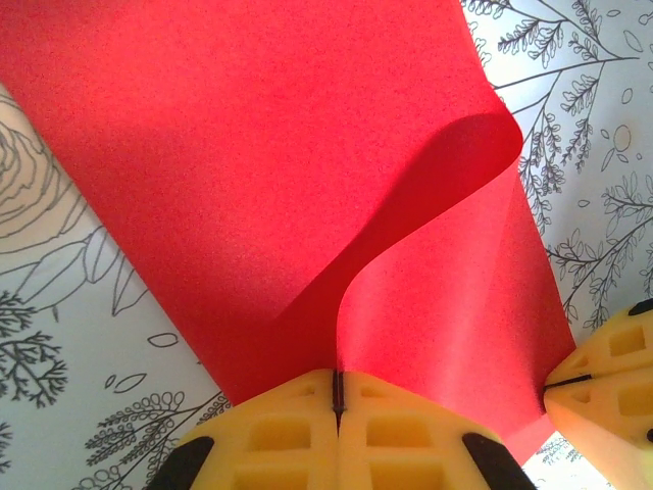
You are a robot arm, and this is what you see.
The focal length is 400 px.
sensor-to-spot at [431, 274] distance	102 millimeters.
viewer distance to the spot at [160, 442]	82 millimeters.
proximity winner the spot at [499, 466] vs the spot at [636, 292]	The spot at [499, 466].
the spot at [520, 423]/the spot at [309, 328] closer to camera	The spot at [309, 328].
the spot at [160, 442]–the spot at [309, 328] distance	39 millimeters.
